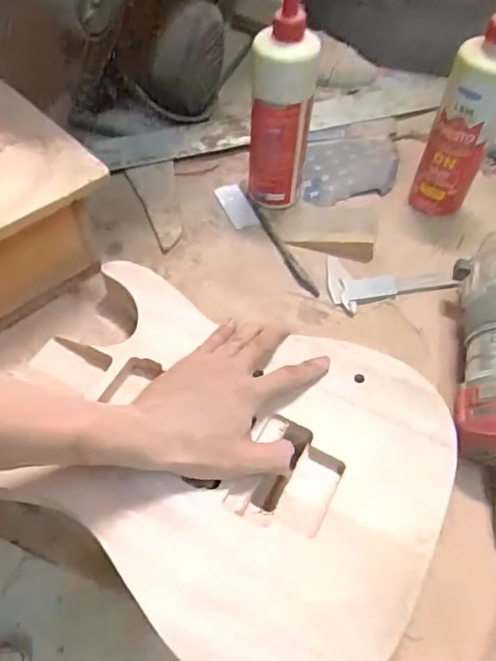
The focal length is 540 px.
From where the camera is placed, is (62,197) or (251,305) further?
(251,305)

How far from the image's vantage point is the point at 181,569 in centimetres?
38.0

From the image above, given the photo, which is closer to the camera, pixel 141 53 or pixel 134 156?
pixel 141 53

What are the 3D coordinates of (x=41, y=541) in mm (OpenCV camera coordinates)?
(-419, 429, 1068)

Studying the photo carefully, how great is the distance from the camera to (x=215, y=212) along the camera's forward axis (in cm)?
66.2

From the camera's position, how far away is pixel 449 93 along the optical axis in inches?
22.52

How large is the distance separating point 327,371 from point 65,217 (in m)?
0.269

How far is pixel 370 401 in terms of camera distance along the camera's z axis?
0.468 m

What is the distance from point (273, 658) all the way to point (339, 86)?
0.739m

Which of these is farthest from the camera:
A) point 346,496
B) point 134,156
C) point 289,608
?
point 134,156

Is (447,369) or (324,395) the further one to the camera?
(447,369)

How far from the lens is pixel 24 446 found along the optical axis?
0.321 metres

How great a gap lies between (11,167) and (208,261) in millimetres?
217

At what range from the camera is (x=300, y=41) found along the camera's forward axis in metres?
0.523

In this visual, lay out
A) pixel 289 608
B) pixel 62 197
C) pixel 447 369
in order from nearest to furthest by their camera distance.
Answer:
pixel 289 608, pixel 62 197, pixel 447 369

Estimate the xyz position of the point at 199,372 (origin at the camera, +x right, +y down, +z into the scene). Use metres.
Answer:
(-0.040, 0.035, 0.443)

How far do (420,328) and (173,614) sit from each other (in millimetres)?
371

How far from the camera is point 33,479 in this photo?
1.334 ft

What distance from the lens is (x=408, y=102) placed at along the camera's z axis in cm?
78.8

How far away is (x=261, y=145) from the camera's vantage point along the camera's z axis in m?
0.603

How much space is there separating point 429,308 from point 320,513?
278 millimetres

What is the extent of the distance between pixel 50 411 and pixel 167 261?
0.996ft

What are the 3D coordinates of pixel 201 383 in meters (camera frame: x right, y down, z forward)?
(-0.038, 0.043, 0.433)
